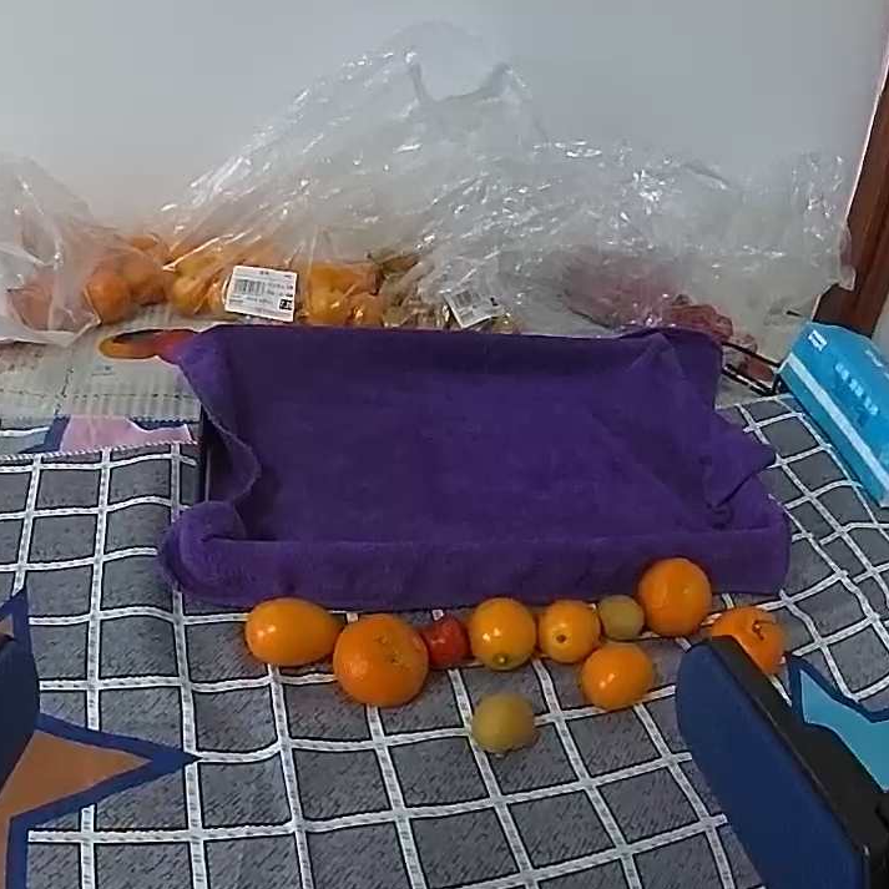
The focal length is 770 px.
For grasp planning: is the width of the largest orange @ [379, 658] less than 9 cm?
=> yes
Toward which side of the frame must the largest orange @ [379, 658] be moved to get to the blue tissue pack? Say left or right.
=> right
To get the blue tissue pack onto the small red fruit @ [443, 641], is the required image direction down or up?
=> down
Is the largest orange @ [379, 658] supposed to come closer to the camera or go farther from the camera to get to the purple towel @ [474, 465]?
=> farther
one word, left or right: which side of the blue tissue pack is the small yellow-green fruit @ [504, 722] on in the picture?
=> left
